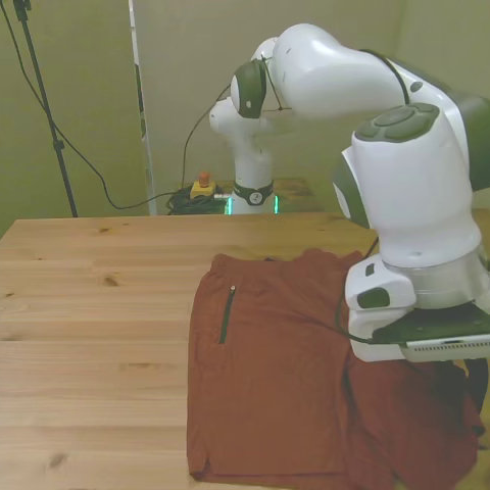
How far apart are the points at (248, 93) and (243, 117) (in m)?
0.053
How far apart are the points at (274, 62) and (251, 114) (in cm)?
13.1
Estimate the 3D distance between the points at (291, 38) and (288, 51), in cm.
3.0
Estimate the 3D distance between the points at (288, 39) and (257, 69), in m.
0.101
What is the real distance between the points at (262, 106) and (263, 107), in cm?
0.3
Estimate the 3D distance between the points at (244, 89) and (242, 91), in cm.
0.6
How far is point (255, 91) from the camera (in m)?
0.712
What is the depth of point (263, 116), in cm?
76.6
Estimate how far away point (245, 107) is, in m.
0.747
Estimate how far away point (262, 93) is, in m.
0.725
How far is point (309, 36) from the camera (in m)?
0.598
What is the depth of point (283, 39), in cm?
63.0
